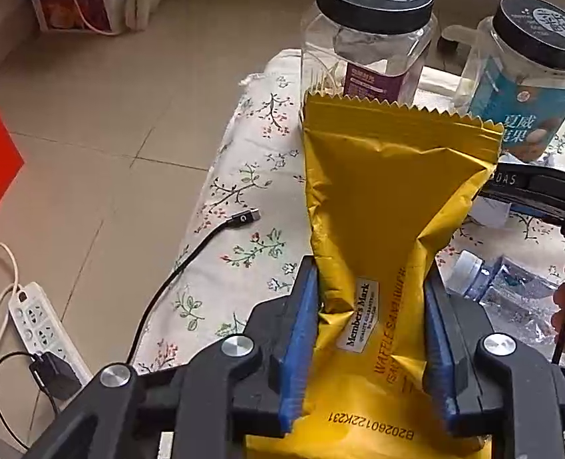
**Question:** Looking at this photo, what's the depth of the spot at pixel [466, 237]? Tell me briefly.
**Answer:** The depth at the spot at pixel [466, 237] is 33.4 cm.

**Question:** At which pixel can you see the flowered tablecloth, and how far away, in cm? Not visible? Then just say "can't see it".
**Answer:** [241, 200], 36.5 cm

